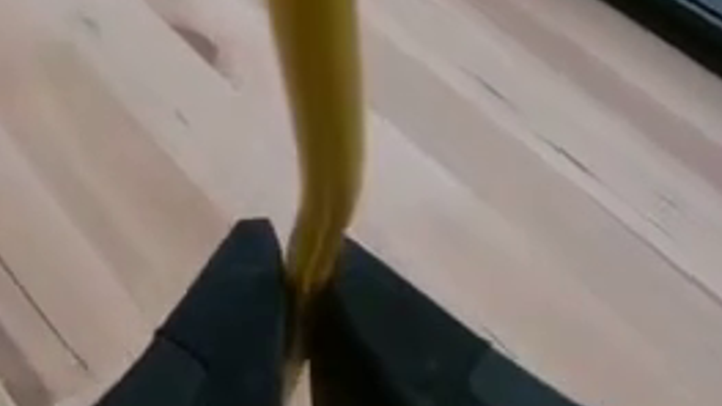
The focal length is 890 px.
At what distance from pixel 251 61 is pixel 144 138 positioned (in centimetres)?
6.6

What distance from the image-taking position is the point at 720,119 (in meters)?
0.417

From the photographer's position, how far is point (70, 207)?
26.3cm

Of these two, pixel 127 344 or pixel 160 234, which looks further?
pixel 160 234

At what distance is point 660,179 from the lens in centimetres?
36.9

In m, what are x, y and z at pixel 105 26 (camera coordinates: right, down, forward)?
(-0.099, -0.068, 0.331)

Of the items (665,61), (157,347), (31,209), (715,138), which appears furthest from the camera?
(665,61)

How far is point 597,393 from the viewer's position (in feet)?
0.919

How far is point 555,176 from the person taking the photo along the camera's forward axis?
350 mm

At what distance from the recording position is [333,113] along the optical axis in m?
0.075

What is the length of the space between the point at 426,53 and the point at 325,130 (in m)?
0.316

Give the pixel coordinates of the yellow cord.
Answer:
(297, 251)

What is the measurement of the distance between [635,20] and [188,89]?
9.78 inches

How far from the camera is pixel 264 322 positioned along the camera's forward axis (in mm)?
80

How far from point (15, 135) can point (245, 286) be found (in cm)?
21.7

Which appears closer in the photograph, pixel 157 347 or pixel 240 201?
pixel 157 347

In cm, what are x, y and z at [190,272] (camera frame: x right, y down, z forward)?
(-5.1, 2.1, 26.2)

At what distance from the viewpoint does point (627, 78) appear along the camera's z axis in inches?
16.51
